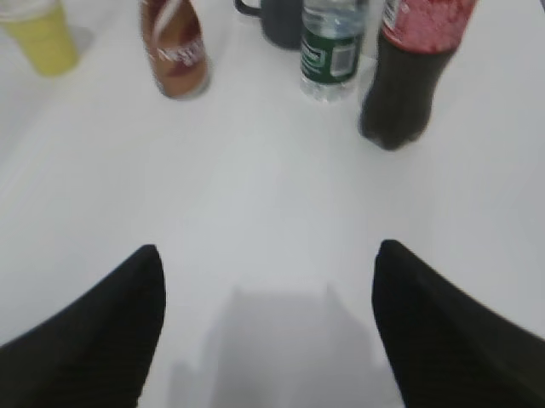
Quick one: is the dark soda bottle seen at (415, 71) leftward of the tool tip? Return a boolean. false
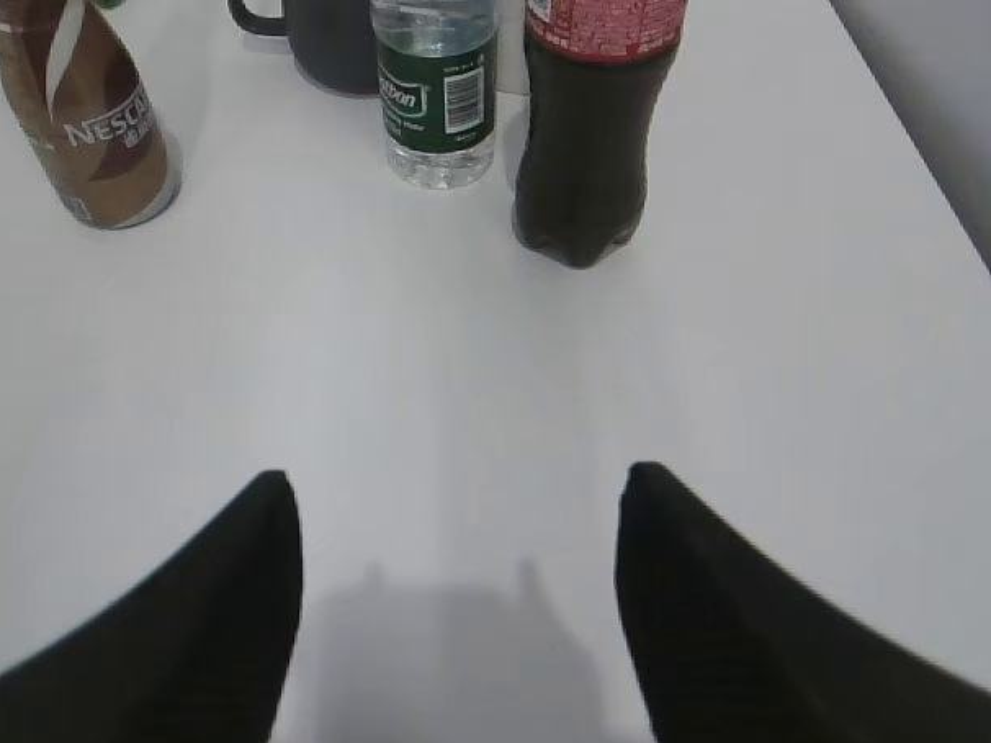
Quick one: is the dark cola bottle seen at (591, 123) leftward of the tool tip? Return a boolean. false
